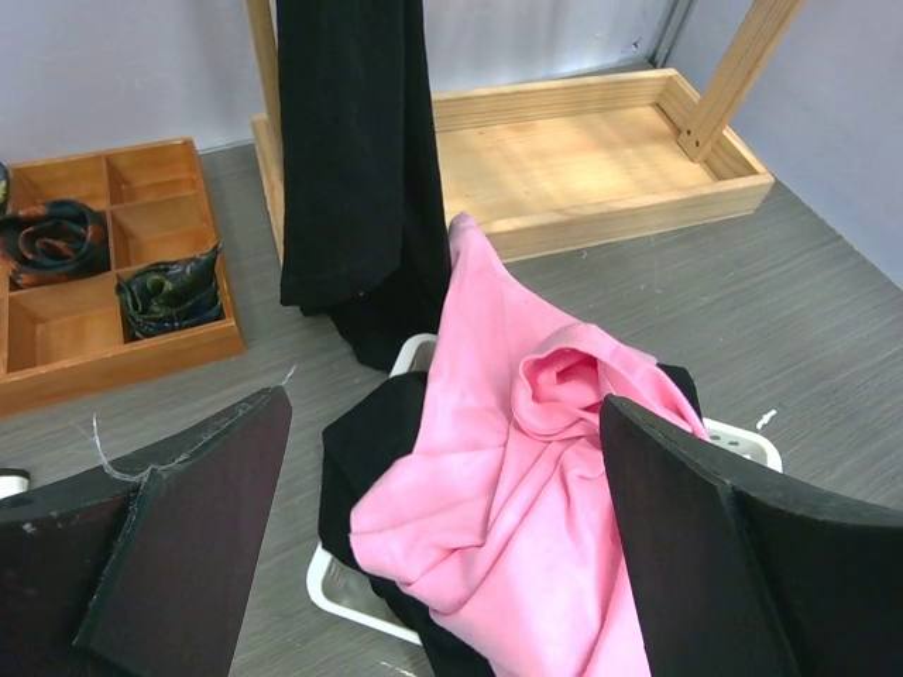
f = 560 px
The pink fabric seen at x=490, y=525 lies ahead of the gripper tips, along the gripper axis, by 1.7 centimeters.
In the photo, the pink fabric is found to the right of the gripper.
